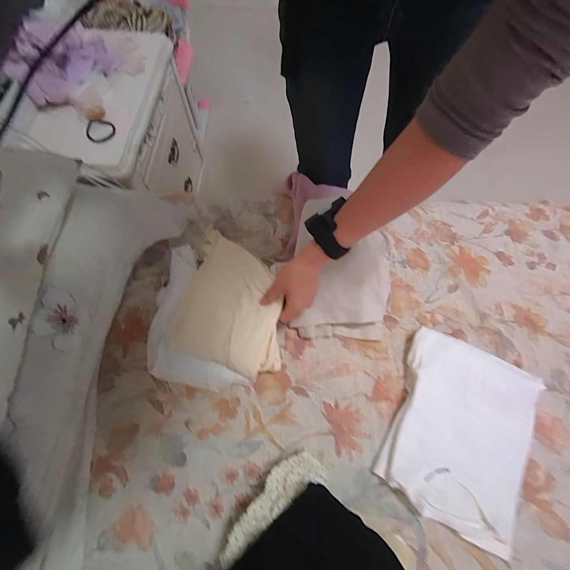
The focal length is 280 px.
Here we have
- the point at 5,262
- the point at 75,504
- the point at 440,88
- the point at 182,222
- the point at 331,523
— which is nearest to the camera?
the point at 440,88

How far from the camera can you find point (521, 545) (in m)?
0.428

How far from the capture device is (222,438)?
18.42 inches

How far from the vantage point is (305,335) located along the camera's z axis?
20.26 inches

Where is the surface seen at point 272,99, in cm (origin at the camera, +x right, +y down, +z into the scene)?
(-10.2, -152.5, 234.6)

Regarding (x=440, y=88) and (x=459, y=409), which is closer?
(x=440, y=88)

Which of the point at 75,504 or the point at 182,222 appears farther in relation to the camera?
the point at 182,222

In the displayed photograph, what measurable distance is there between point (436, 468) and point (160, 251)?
0.612 metres

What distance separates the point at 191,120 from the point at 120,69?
34.8cm

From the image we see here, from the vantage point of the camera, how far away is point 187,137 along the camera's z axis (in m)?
1.047

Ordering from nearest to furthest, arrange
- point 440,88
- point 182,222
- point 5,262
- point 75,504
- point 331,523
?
point 440,88 < point 5,262 < point 331,523 < point 75,504 < point 182,222

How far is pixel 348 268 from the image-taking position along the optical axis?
50.7 centimetres

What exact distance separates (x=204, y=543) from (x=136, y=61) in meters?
1.104

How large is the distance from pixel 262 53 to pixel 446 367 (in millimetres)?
2564

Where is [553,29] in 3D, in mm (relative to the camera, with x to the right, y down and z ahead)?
(171, -163, 181)

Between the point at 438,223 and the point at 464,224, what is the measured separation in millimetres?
54

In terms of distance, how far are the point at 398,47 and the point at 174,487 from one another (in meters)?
0.834

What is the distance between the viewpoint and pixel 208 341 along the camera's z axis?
473mm

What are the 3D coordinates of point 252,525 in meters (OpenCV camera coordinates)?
(-0.042, 0.310, 0.367)

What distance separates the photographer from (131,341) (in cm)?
51.0

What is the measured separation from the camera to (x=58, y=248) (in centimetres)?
38.7

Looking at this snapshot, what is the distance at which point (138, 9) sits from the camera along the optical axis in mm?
963

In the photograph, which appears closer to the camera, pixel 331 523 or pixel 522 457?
pixel 331 523
